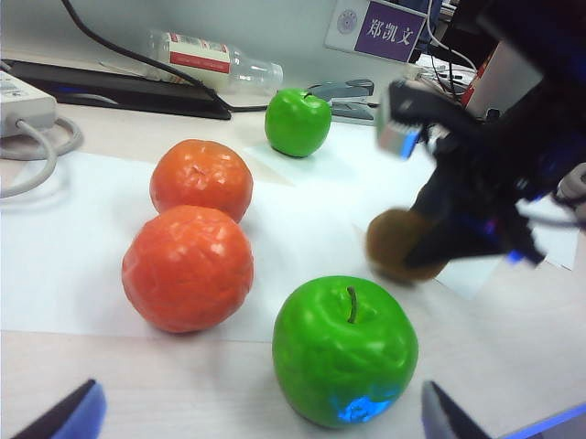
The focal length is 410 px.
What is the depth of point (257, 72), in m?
0.65
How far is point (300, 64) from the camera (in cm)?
70.3
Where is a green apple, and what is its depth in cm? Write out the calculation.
Position in the image: (344, 352)
Endpoints: (308, 281), (375, 415)
Size in pixels = sqrt((375 - 308)^2 + (415 - 281)^2) = 150 px
Real size: about 7.8 cm
Distance = focal length * real size / size in pixels = 410 * 7.8 / 150 = 21.3 cm
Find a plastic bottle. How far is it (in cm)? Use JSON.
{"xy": [215, 62], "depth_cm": 58.3}
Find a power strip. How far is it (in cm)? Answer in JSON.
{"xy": [23, 91], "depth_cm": 36.9}
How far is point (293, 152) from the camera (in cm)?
50.3
